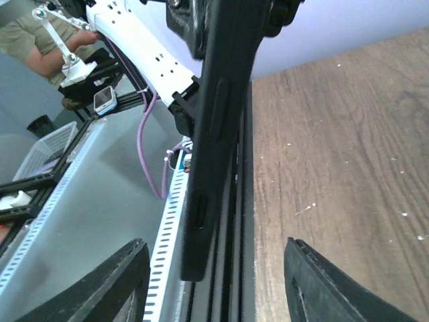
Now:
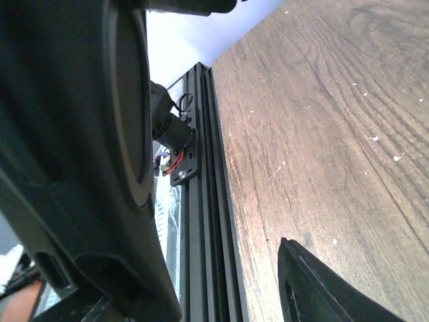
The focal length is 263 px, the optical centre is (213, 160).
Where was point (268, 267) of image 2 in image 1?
[283, 294]
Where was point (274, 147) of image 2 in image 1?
[306, 186]
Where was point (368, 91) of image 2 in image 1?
[405, 170]
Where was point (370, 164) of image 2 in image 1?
[395, 234]
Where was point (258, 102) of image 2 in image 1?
[296, 138]
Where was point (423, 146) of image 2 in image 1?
out of view
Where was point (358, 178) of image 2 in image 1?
[382, 243]
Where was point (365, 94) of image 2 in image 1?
[402, 172]
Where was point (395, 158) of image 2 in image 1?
[419, 237]
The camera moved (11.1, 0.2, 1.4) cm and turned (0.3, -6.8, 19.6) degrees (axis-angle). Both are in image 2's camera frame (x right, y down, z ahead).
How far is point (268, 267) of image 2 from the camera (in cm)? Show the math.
Match in image 1: (283, 294)
Lens distortion: small
With the camera's turn undone = (283, 294) rotated by (-0.3, 6.8, -19.6) degrees = (362, 264)
Shift in x = 362 - 268 = 94 px
Pixels from centre = 362 - 213 = 149 px
Depth = (focal length * move right - pixels from centre * move ahead) / shift = (263 * 11.1 - 149 * 1.4) / 94 = (2919.3 - 208.6) / 94 = 2710.7 / 94 = 28.8 cm
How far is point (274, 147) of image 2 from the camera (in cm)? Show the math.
Match in image 1: (306, 186)
Lens distortion: small
With the camera's turn undone = (306, 186) rotated by (-0.3, 6.8, -19.6) degrees = (346, 149)
Shift in x = 346 - 274 = 72 px
Pixels from centre = 346 - 213 = 133 px
Depth = (focal length * move right - pixels from centre * move ahead) / shift = (263 * 11.1 - 133 * 1.4) / 72 = (2919.3 - 186.2) / 72 = 2733.1 / 72 = 38.0 cm
